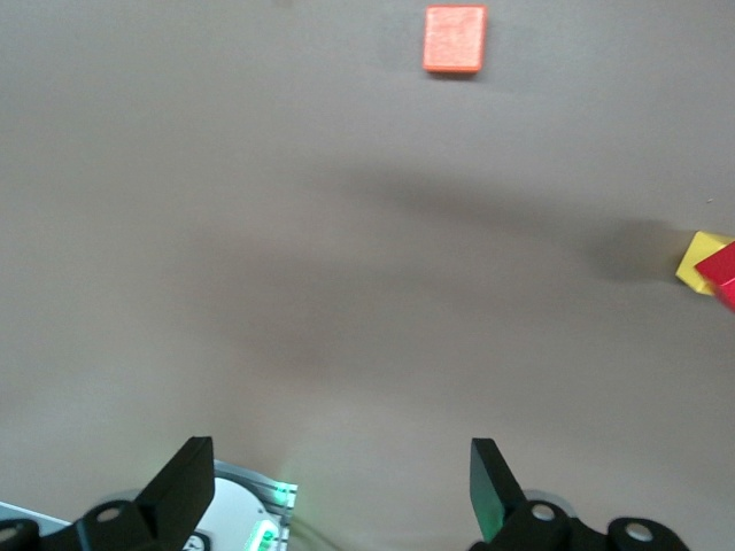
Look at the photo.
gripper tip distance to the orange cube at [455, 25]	35.4 centimetres
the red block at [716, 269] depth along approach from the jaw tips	23.0 centimetres
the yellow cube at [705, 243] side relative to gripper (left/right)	Right
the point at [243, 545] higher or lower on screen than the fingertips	Lower
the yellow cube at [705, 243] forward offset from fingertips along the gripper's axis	27.6 centimetres
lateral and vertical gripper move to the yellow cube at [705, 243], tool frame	33.8 centimetres right and 7.4 centimetres up
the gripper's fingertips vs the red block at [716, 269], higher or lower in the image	Lower
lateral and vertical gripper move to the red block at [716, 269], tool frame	31.4 centimetres right and 5.2 centimetres up
